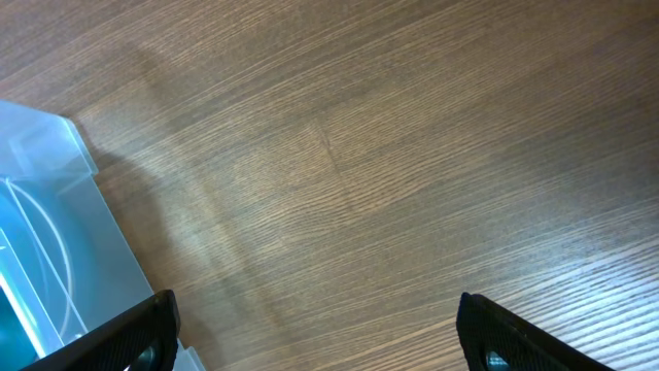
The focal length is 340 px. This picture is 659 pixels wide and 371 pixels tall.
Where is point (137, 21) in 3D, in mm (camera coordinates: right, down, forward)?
(-188, -162, 329)

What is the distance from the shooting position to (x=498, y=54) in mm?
292

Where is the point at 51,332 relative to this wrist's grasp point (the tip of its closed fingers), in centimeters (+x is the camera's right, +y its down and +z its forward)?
(-17.8, 6.1, 12.0)

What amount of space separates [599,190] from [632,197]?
27 mm

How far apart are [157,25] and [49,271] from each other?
0.240m

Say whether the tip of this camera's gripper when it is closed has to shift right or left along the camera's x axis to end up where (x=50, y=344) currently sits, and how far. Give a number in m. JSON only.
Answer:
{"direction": "left", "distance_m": 0.176}

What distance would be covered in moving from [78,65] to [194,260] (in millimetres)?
232

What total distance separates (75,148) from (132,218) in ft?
0.293

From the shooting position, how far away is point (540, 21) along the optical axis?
28.7 cm

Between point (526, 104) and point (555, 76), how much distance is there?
3.3 centimetres

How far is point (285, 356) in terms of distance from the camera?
32.8cm

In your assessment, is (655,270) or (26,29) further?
(26,29)

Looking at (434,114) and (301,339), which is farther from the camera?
(301,339)

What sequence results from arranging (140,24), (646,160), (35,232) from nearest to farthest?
(35,232), (646,160), (140,24)

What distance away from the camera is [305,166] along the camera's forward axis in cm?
31.7

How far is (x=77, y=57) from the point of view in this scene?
339mm

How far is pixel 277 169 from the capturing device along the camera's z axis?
1.049 feet

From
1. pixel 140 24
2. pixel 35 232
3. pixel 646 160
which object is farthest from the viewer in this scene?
pixel 140 24

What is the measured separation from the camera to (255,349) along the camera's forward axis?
1.086 feet

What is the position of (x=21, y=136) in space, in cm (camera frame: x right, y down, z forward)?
(-25.6, -4.0, 27.7)

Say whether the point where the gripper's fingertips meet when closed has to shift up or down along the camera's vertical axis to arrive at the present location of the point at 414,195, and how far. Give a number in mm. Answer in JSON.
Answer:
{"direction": "up", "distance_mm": 25}

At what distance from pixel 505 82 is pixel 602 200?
0.132m

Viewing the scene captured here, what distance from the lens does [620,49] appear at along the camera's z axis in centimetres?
28.0

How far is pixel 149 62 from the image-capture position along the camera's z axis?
33.0cm

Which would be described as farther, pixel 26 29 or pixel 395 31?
pixel 26 29

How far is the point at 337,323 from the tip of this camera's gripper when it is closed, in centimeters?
24.6

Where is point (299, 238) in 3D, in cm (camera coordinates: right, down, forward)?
(-2.6, 5.2, 32.0)
